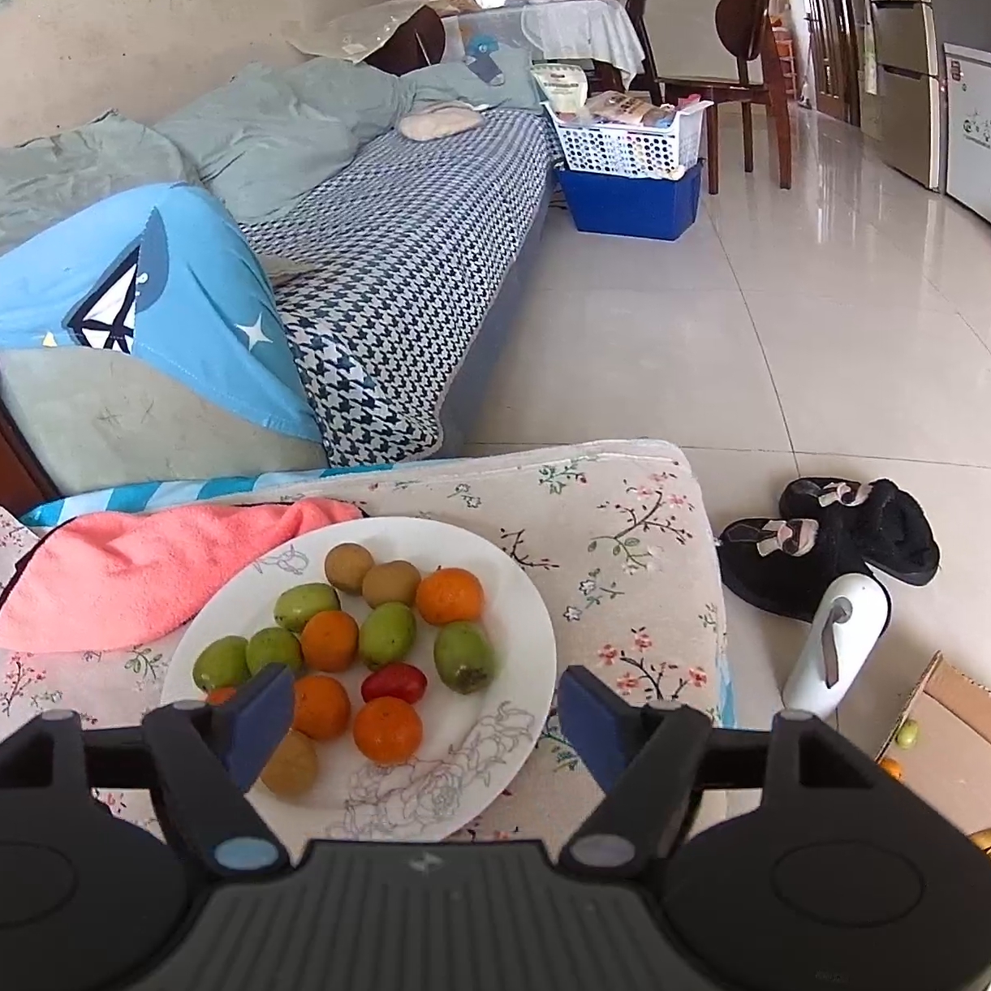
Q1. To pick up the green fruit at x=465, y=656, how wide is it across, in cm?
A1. To grasp the green fruit at x=465, y=656, the gripper must open about 2.7 cm.

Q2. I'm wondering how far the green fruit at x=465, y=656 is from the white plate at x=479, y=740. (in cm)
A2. The vector from the white plate at x=479, y=740 to the green fruit at x=465, y=656 has a length of 3.8 cm.

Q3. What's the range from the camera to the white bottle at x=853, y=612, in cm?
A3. The distance between the lens and the white bottle at x=853, y=612 is 39.9 cm.

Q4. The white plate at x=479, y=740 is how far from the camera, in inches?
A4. The white plate at x=479, y=740 sits 9.8 in from the camera.

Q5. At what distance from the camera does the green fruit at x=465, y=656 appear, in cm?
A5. The range from the camera to the green fruit at x=465, y=656 is 26.3 cm.

